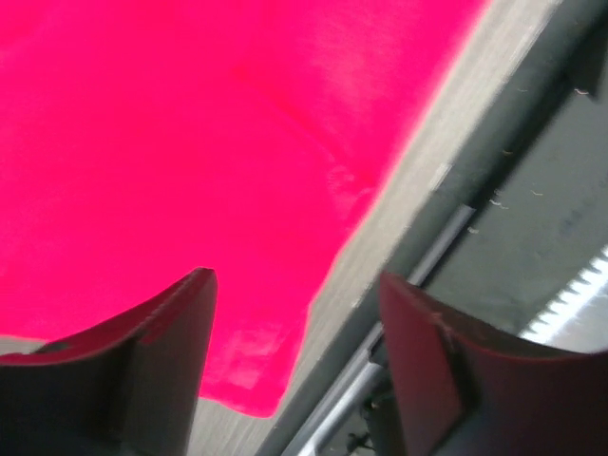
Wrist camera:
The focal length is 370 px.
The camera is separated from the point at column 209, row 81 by 6.9 inches.
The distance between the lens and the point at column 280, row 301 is 9.3 inches.
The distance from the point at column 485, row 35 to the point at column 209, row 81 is 5.5 inches.
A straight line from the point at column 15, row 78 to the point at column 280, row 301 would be 6.9 inches long.
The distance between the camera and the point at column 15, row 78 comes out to 6.4 inches.
